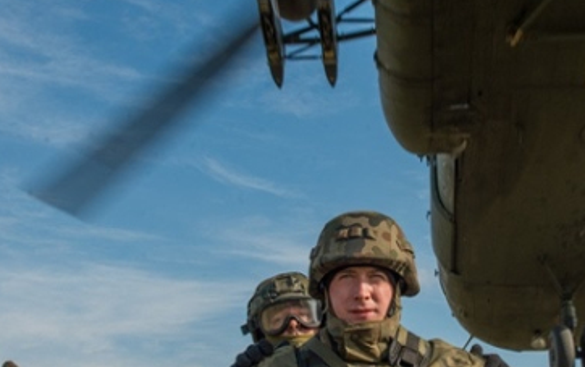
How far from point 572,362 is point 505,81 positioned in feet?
8.96

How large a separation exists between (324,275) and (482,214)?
486cm

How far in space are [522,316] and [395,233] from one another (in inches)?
251

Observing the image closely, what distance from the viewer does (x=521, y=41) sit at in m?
6.66

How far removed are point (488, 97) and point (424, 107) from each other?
18.4 inches

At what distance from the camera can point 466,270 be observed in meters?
9.27

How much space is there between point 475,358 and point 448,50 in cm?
366

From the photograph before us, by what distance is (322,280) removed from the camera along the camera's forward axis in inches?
149

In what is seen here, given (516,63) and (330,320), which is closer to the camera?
(330,320)

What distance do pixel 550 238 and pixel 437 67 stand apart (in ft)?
7.48

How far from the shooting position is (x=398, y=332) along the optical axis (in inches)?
143

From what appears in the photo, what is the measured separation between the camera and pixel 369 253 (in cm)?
356

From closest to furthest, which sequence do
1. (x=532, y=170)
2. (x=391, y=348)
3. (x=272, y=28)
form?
(x=391, y=348) → (x=272, y=28) → (x=532, y=170)

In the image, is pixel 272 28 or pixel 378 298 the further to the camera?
pixel 272 28

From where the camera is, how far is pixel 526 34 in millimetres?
6606

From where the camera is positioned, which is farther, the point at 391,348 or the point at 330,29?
the point at 330,29

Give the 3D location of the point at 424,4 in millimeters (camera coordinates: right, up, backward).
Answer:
(842, 1141, -6562)

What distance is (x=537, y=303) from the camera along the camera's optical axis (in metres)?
9.47

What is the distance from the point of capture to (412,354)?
3.54 m

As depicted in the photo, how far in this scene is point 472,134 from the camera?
754 cm

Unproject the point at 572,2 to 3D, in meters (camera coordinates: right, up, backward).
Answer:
(1.77, 1.15, -6.41)

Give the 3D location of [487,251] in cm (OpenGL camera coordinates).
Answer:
(171, -59, -885)

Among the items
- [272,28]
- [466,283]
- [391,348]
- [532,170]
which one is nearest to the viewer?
[391,348]
